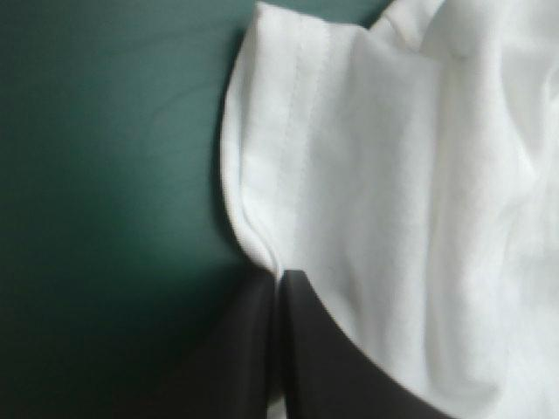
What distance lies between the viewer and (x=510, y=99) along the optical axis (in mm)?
133

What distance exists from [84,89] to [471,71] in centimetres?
10.1

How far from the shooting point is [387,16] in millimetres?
125

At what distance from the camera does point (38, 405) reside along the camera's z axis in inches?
3.97

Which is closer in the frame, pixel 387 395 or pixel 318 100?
pixel 387 395

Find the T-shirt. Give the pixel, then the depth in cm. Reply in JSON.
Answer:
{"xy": [367, 175], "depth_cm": 11.9}

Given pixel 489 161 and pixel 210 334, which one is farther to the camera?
pixel 489 161

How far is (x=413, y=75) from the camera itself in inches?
4.68

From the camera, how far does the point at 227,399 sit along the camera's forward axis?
0.204ft

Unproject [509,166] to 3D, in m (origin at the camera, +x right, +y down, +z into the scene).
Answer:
(0.066, -0.006, 0.123)

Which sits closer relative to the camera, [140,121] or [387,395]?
[387,395]

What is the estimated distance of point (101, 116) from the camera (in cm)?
10.3

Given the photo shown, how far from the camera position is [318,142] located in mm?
119

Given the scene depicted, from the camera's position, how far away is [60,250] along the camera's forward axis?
3.95 inches

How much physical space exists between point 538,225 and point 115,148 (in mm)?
133

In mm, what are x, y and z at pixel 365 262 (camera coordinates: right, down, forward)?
(25, 21, 119)

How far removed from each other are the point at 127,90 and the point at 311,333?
0.230 feet

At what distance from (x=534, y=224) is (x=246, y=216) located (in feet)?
0.319
